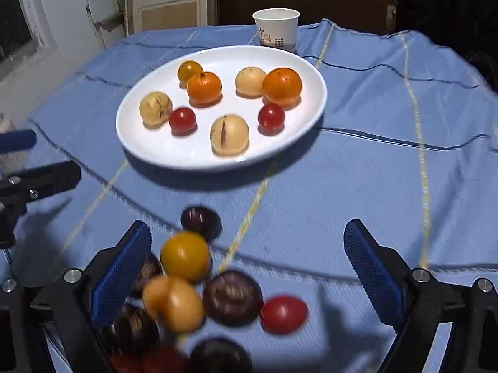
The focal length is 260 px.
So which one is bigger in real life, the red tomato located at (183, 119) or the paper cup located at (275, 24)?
paper cup
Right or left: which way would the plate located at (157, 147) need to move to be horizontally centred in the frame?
right
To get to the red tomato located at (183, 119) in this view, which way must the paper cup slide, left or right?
left
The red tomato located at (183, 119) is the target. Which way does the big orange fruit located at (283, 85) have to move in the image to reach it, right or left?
left
